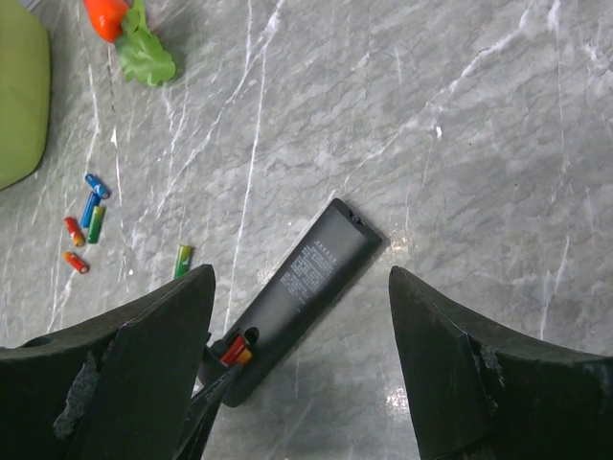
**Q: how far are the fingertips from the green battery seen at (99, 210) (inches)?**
14.5in

